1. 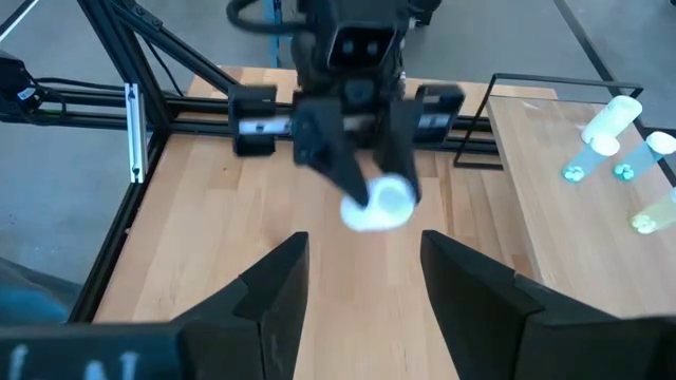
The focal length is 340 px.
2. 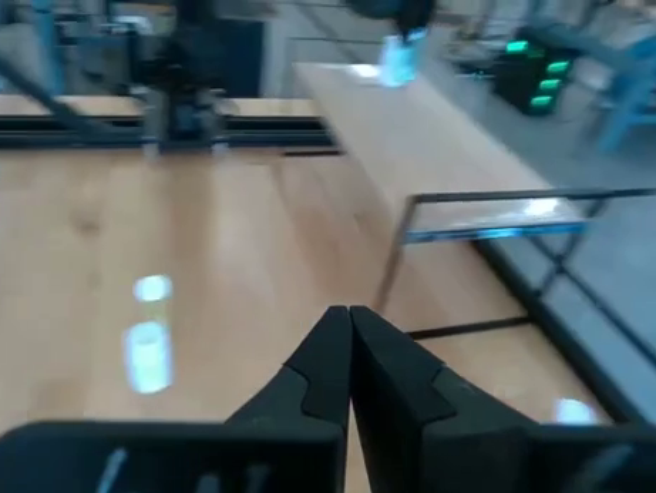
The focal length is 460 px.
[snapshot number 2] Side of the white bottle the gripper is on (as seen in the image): right
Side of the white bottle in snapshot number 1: right.
